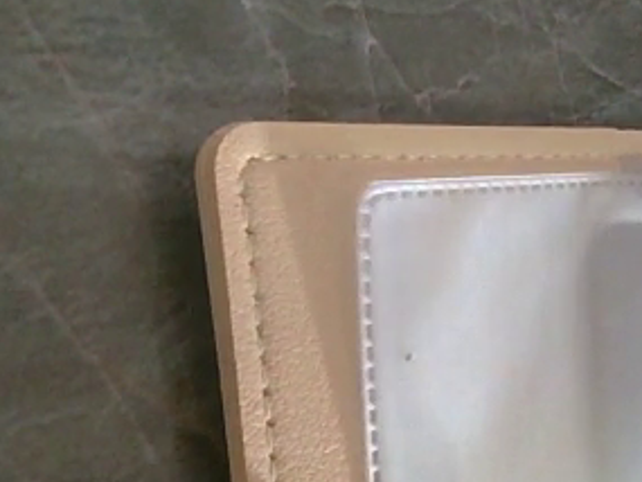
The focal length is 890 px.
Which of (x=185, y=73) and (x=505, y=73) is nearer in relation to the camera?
(x=185, y=73)

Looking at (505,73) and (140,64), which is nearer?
(140,64)

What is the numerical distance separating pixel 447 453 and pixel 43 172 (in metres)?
0.049

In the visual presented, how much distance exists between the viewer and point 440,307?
94mm

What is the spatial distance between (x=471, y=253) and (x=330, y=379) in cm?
2.3

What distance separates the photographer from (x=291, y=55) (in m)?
0.097

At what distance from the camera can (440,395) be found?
9.3 cm

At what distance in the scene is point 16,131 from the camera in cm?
8.2

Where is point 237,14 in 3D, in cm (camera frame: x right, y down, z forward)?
(-0.8, -2.3, 9.5)

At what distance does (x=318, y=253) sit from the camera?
86mm

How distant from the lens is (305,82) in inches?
3.85

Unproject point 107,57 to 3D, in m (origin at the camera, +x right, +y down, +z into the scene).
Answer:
(-0.020, -0.017, 0.087)

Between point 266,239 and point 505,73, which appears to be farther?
point 505,73

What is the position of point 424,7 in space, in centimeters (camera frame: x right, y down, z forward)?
(1.2, -2.7, 10.7)

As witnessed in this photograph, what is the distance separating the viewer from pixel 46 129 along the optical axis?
0.083 metres

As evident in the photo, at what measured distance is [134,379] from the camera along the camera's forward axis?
84 millimetres

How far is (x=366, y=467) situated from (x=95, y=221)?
0.115 feet

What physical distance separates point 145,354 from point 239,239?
0.048ft

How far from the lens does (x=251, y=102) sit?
0.094 metres

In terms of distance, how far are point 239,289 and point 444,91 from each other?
0.041m

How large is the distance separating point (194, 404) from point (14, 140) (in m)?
0.029
